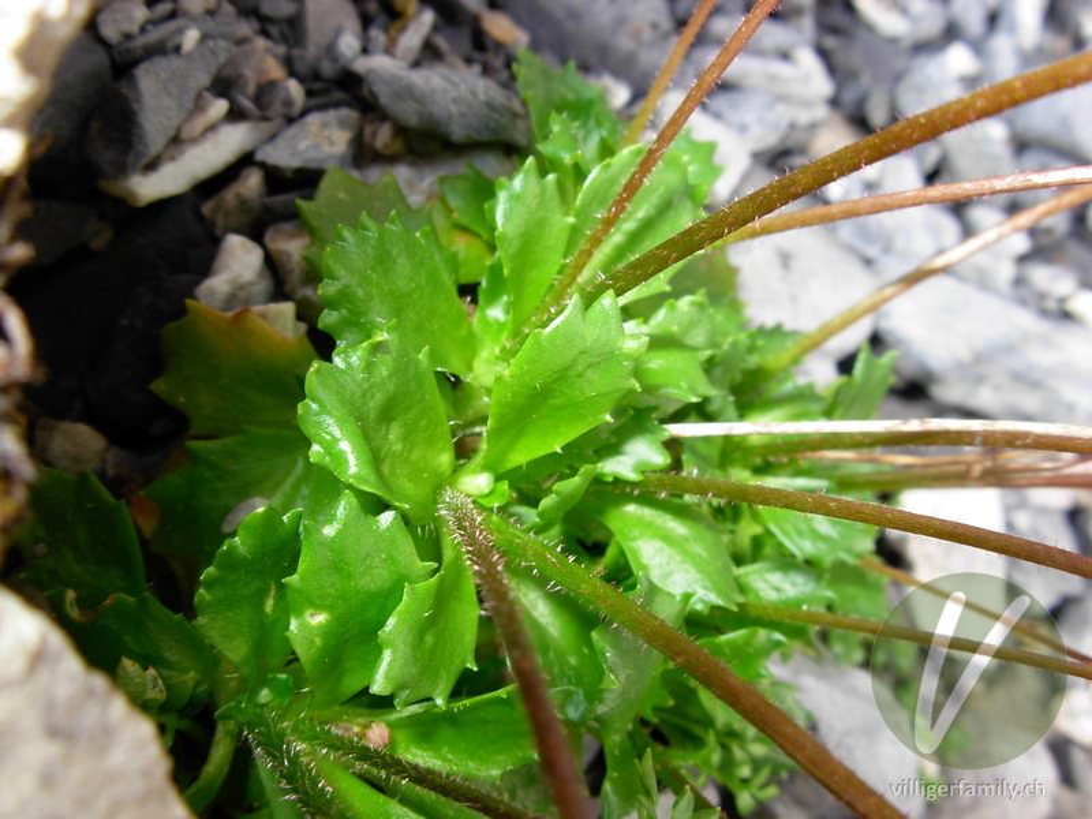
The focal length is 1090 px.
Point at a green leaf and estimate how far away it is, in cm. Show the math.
Position in the image: (348, 594)
Edges: (321, 706), (359, 498)
Apparent span = √((359 - 321)² + (706 - 498)²) = 211 px
Real span ≈ 1.7 cm
Depth = focal length × real span / apparent span = 1090 × 1.7 / 211 = 8.8 cm
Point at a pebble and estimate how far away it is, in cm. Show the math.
Position in the image: (193, 163)
Edges: (113, 195), (281, 122)
Apparent span = √((281 - 113)² + (195 - 122)²) = 183 px
Real span ≈ 1.8 cm
Depth = focal length × real span / apparent span = 1090 × 1.8 / 183 = 10.7 cm
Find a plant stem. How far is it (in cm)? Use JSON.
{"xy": [214, 766], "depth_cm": 8.6}
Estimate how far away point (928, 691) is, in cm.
14.1
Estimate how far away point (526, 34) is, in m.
0.143
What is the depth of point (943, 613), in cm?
13.0
